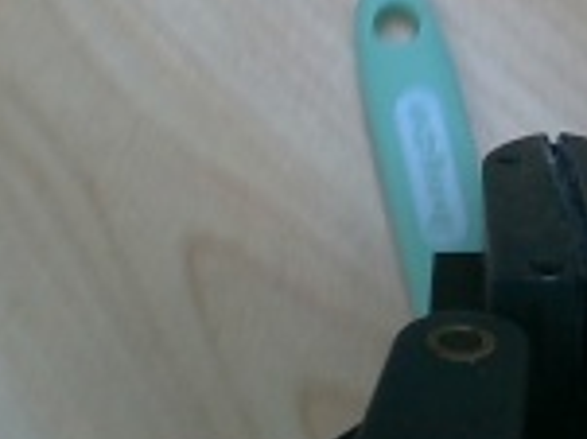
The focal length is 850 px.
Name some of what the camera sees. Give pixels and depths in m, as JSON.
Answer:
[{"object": "teal utensil handle", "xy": [414, 126], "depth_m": 0.134}]

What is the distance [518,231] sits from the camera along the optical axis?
0.084m

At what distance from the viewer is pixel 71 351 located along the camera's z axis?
0.453 ft

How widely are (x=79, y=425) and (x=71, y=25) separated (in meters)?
0.064

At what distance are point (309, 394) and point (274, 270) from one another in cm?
2.0

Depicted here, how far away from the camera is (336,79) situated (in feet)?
0.460

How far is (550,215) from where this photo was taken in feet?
0.283

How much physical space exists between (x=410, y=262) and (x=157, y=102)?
4.9 centimetres

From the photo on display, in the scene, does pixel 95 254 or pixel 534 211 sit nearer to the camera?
pixel 534 211

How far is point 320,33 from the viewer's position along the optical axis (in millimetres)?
142

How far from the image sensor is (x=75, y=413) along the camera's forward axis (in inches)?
5.36

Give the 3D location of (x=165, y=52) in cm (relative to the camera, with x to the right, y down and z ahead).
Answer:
(-2.0, -2.8, 14.6)

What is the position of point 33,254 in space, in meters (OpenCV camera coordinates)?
(-0.039, 0.005, 0.142)

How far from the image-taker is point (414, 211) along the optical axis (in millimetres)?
132

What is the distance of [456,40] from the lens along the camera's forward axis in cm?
13.8

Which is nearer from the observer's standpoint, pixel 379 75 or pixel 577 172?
pixel 577 172

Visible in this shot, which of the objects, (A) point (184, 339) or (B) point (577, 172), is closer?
(B) point (577, 172)
